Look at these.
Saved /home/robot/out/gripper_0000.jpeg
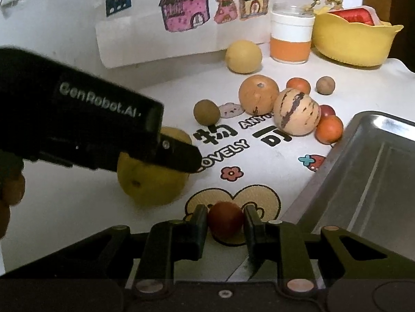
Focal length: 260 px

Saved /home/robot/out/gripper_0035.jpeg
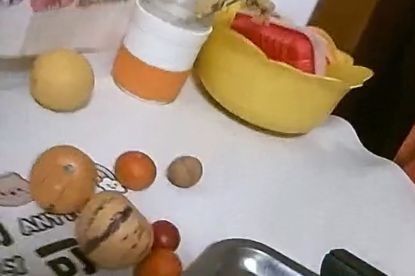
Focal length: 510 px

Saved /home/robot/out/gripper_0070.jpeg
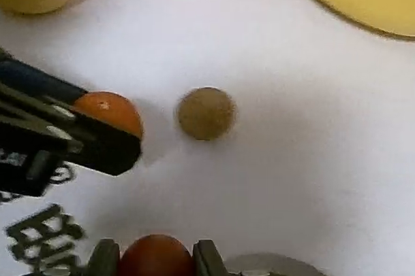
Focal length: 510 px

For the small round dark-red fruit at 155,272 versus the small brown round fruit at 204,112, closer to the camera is the small round dark-red fruit.
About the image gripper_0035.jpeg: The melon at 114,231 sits 30.3 cm from the camera.
